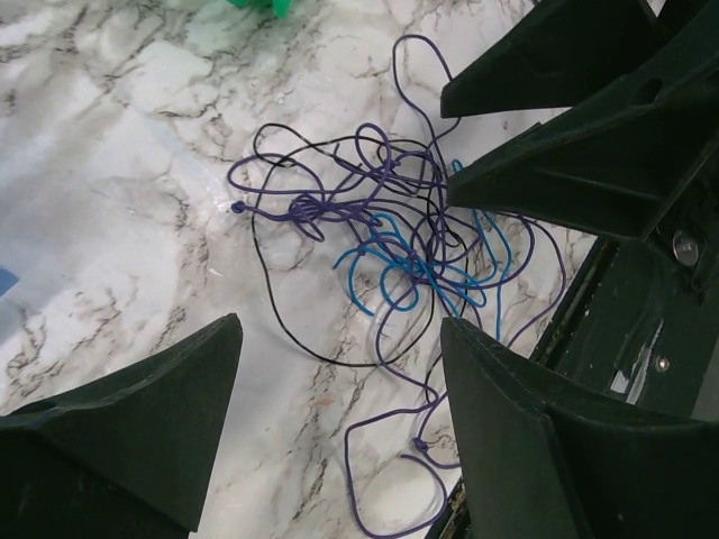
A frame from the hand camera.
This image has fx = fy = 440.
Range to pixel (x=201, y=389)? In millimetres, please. Pixel (x=201, y=389) sits about 113 millimetres away.
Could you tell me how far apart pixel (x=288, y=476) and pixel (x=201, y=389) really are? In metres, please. I'd say 0.117 metres.
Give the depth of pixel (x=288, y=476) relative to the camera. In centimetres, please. It's about 20.9 centimetres away.
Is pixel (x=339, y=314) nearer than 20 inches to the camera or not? yes
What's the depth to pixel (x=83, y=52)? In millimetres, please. I'd estimate 204 millimetres.
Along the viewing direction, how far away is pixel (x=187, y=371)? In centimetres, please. 10.3 centimetres or so.
